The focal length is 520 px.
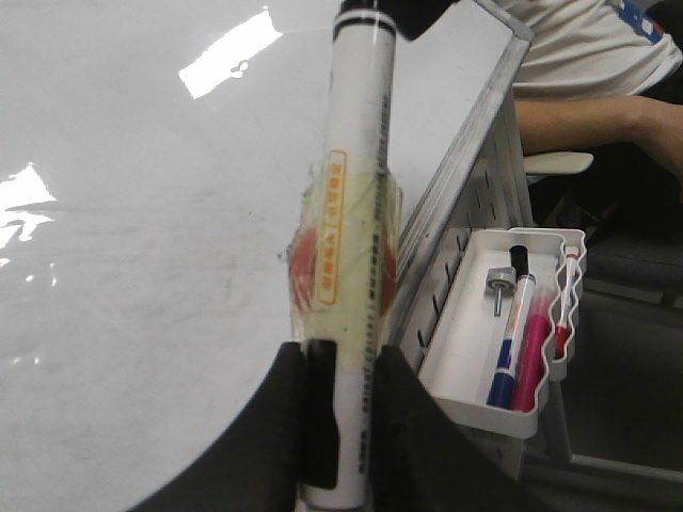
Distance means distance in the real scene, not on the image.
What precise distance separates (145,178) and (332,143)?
142 millimetres

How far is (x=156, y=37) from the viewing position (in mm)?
275

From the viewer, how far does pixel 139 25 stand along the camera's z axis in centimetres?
27.5

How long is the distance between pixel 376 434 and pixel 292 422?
2.2cm

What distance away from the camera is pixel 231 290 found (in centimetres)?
21.7

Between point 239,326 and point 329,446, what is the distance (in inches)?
4.63

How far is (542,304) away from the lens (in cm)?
43.0

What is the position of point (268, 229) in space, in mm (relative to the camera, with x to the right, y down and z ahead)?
(-34, -2, 241)

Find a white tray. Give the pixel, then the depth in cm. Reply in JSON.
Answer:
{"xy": [470, 332], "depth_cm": 42.8}

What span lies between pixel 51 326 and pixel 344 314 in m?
0.127

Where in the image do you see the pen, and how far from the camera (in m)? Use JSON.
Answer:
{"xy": [354, 213], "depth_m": 0.109}

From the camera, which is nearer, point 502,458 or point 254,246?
point 254,246

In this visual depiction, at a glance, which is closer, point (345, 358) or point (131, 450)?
point (345, 358)

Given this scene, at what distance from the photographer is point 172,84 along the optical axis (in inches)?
10.35

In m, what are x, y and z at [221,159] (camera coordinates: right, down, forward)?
(-0.058, -0.036, 0.252)

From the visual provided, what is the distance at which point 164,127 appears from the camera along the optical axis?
246 millimetres

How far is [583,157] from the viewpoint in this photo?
2.324 feet

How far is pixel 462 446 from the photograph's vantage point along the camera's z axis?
76mm
